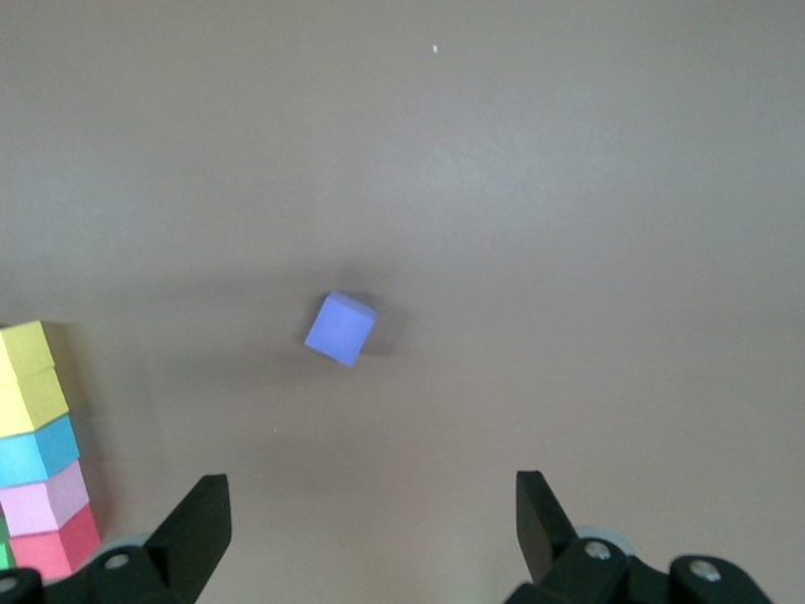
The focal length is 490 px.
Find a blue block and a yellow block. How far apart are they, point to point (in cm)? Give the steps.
Blue block: at (345, 321), depth: about 53.8 cm
Yellow block: at (32, 402), depth: about 56.3 cm
Gap across the image: about 38.2 cm
Depth gap = 56.3 - 53.8 = 2.5 cm
Distance = sqrt(gap across the image^2 + depth gap^2) = sqrt(38.2^2 + 2.5^2) = 38.3 cm
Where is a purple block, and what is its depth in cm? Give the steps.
Location: (40, 506)
Edges: (38, 482), (56, 530)
Apparent size = sqrt((56 - 38)^2 + (530 - 482)^2) = 51 px
Real size: about 6.4 cm
Distance = focal length * real size / apparent size = 490 * 6.4 / 51 = 61.5 cm
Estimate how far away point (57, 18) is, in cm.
53.8
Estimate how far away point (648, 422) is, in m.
0.623
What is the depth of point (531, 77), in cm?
55.0
